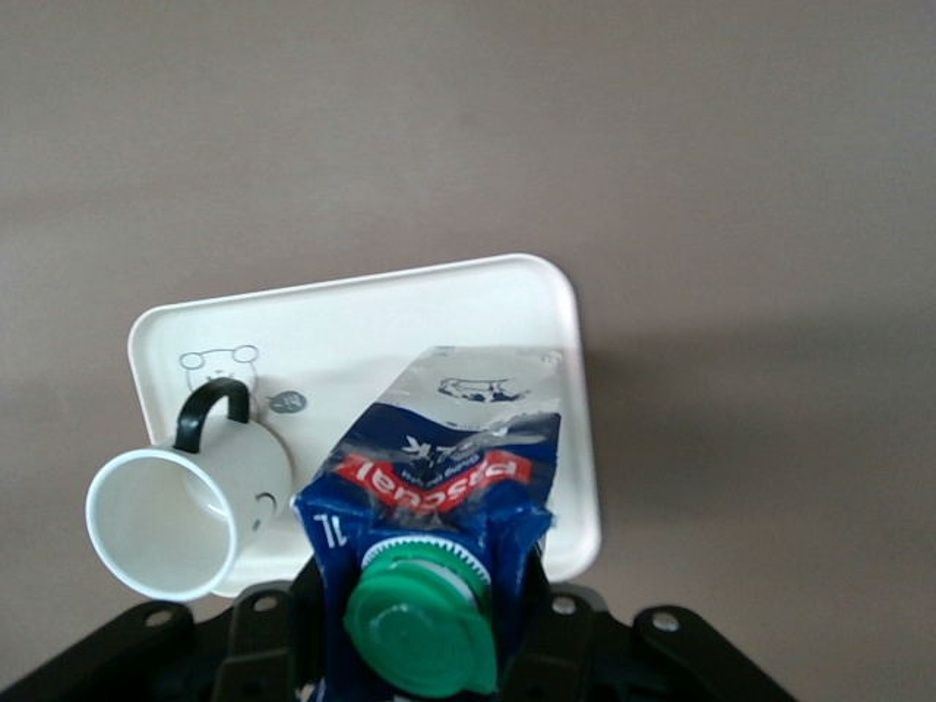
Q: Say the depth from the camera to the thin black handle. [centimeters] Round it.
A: Approximately 34 cm.
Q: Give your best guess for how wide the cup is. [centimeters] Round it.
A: 8 cm or so.
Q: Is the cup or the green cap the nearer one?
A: The green cap is closer to the camera.
